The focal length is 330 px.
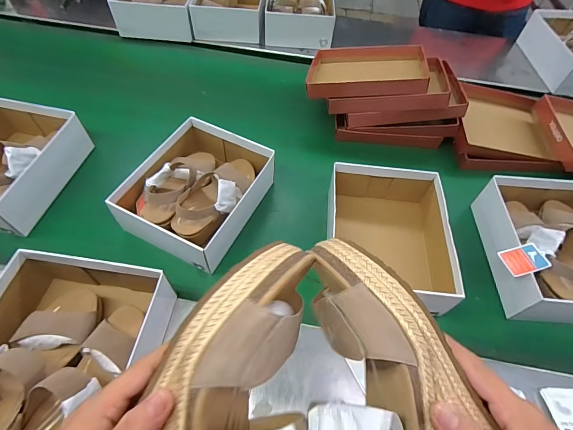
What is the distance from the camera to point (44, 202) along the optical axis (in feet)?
2.27

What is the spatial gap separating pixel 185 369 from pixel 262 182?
495 mm

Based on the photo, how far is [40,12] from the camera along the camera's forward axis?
123.1 cm

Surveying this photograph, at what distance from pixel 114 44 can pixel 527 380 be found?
4.567ft

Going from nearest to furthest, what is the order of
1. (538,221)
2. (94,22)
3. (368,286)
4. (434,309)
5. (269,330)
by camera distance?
(269,330), (368,286), (434,309), (538,221), (94,22)

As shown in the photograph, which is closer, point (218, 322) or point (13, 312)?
point (218, 322)

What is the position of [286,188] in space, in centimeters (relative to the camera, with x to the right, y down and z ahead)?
(-0.1, -6.7, 82.5)

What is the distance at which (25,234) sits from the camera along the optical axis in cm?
66.5

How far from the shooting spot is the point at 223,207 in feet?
2.04

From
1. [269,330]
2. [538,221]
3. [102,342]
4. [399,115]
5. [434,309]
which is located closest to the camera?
[269,330]

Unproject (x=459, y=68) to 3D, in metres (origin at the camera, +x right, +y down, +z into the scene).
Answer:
(0.672, -0.566, 1.268)

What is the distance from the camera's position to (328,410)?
0.787 ft

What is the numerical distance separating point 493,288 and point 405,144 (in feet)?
1.32

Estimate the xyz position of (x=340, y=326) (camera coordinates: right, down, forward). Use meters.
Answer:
(0.038, 0.078, 0.238)

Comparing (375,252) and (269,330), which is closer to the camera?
(269,330)

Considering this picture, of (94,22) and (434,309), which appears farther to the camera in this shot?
(94,22)

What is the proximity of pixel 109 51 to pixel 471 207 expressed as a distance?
116.9 cm

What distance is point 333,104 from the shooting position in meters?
0.79

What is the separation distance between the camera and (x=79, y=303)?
1.814 feet

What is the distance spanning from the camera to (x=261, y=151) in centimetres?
70.1

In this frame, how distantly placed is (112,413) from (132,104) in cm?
90.4

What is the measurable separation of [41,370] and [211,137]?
0.52 metres

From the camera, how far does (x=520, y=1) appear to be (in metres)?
1.20
